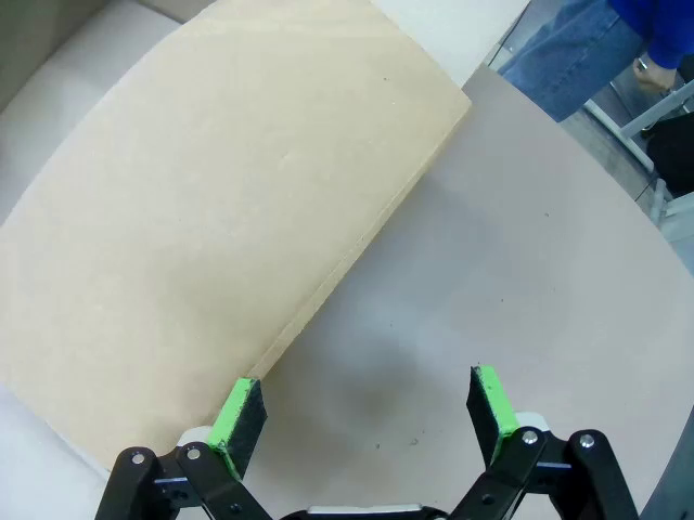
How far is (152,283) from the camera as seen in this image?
13.0 cm

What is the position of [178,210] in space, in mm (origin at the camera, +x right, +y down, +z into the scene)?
(-61, -21, 132)

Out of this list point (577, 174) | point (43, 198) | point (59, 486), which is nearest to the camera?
point (43, 198)

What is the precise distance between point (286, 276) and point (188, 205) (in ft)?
0.150

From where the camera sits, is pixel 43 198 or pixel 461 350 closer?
pixel 43 198

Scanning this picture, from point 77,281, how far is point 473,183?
267mm

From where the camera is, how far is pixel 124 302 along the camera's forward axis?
12.7 cm

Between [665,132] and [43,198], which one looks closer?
[43,198]

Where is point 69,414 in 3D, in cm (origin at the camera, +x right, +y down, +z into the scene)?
(-10.9, 5.7, 11.9)

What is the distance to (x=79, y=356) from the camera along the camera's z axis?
12.1 centimetres

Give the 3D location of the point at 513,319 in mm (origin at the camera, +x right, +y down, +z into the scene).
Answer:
(124, 37, 275)

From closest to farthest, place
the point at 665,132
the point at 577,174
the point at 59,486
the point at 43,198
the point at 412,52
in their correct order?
1. the point at 43,198
2. the point at 412,52
3. the point at 59,486
4. the point at 577,174
5. the point at 665,132

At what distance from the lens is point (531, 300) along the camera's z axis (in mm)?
279

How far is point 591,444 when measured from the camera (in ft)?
0.272

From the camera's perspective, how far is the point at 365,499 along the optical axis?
9.48 inches

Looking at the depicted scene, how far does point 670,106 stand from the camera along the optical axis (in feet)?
3.537

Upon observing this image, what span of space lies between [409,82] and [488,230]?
155 millimetres

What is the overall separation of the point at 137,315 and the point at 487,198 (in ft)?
0.832

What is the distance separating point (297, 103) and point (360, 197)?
0.046 metres

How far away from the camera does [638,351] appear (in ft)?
0.944

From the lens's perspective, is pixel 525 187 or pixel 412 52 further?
pixel 525 187

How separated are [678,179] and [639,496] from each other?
1.706 metres

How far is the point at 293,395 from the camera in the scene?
0.247 meters
